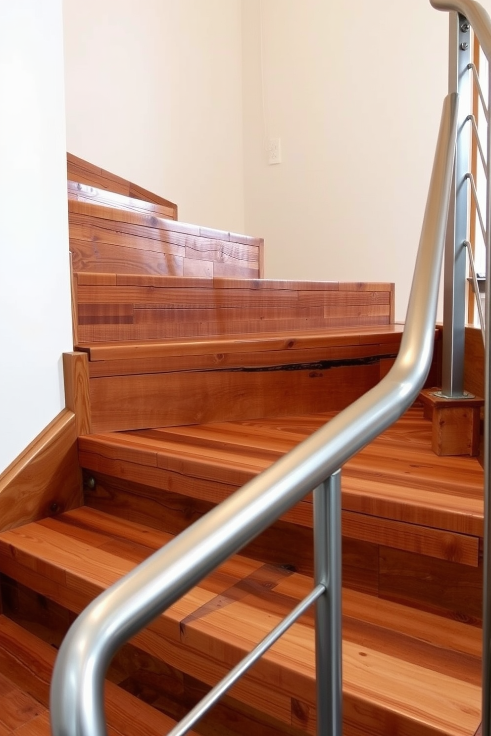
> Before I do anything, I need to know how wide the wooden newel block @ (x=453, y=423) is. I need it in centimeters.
Probably around 14.1 centimeters.
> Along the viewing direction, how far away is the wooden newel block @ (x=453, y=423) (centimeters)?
Depth: 186.0 centimeters.
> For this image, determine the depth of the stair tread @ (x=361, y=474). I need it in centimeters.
About 173.3 centimeters from the camera.
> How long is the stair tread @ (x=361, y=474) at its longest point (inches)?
I'd guess 34.8 inches.
